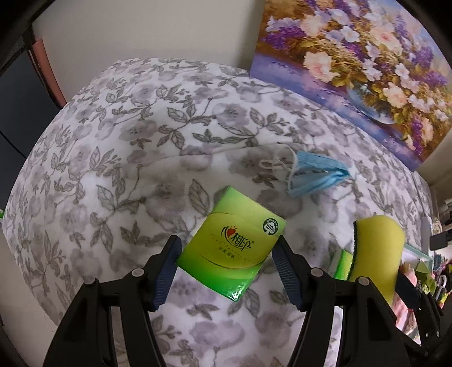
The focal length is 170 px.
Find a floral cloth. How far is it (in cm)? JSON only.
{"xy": [130, 166], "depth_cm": 22.7}
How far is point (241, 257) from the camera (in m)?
0.099
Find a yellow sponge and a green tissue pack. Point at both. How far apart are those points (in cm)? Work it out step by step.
Yellow sponge: at (367, 256), depth ~ 10.4 cm
Green tissue pack: at (226, 253), depth ~ 9.9 cm
Offset across the image ~ 12.3 cm
Depth offset = 10.4 - 9.9 = 0.5 cm
Total distance = sqrt(offset across the image**2 + depth offset**2) = sqrt(12.3**2 + 0.5**2) = 12.3 cm
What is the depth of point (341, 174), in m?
0.188
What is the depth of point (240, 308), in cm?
17.6
